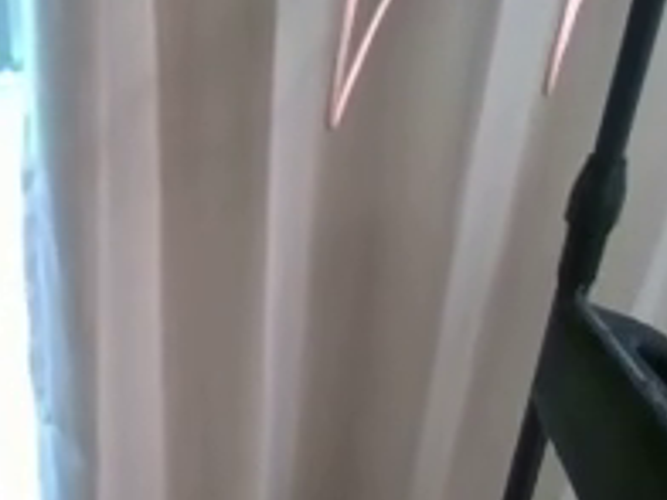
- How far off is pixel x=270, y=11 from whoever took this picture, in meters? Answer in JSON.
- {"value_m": 0.860}
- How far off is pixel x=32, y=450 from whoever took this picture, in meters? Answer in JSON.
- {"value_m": 1.099}
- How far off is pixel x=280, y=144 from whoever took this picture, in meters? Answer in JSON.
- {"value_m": 0.924}
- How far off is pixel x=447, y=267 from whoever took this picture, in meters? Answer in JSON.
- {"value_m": 1.074}
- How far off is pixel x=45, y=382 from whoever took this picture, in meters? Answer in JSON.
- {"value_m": 0.976}
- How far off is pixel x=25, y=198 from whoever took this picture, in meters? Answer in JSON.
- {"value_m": 0.881}
